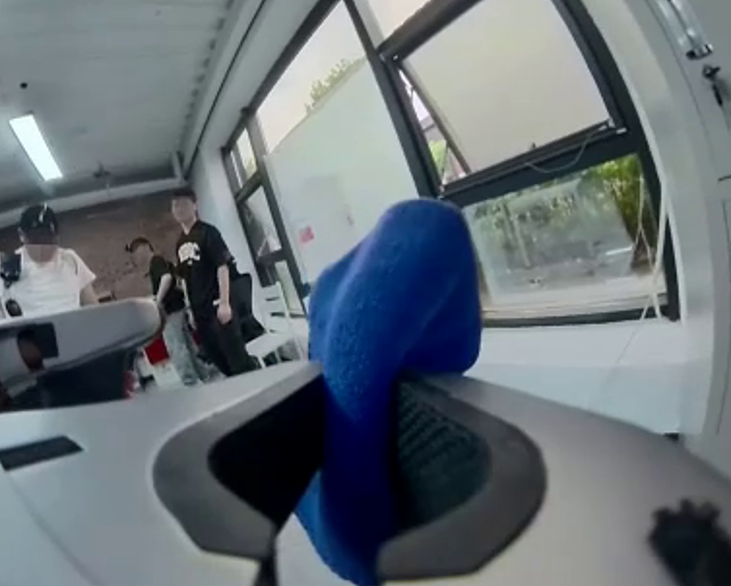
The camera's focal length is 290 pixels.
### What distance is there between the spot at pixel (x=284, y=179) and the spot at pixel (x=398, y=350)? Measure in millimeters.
~2601 mm.

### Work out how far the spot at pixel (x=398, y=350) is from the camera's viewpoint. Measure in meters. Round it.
~0.10 m.

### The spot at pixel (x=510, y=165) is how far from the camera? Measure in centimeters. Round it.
~103 cm.

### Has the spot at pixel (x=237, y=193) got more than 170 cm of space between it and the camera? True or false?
True.

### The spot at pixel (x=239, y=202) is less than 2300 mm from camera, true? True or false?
False.

